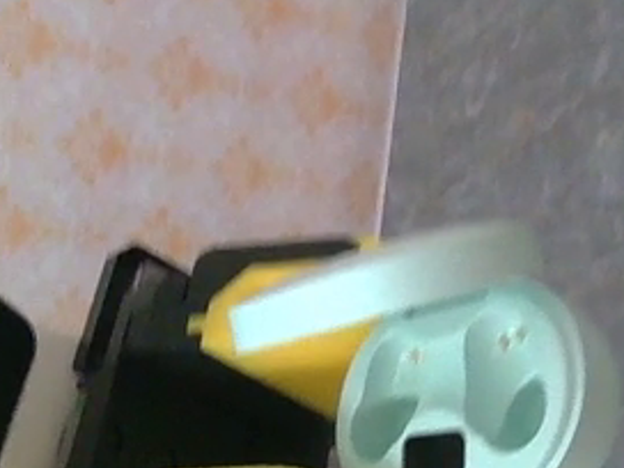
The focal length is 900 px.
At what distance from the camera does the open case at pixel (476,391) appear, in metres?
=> About 0.147 m.
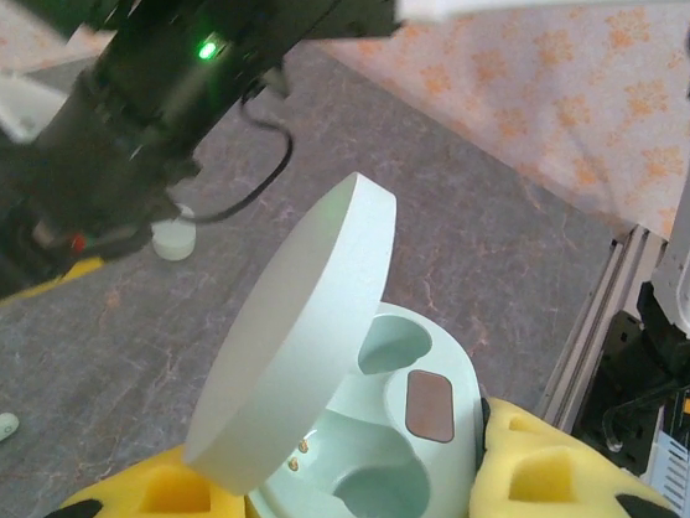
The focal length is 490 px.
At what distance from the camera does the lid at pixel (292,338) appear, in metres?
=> About 0.056 m.
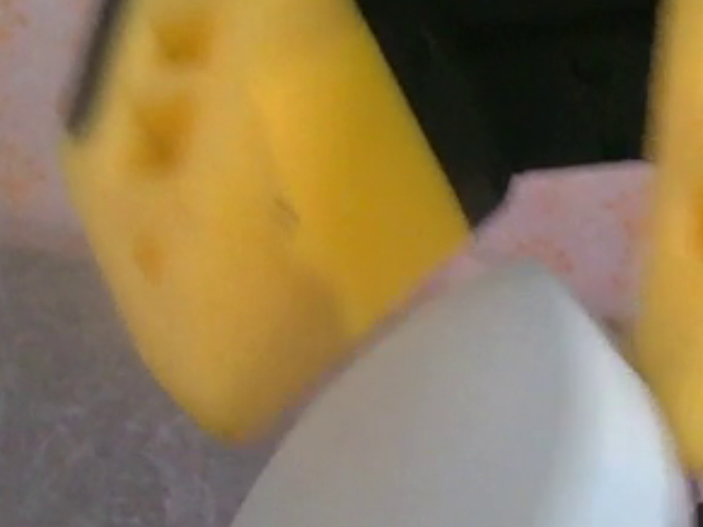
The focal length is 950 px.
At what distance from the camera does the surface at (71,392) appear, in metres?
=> About 0.642 m.
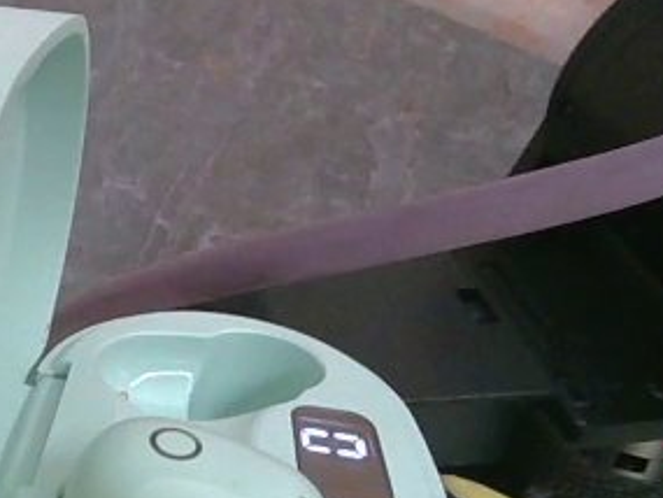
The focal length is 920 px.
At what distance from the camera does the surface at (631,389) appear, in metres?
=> About 0.153 m.
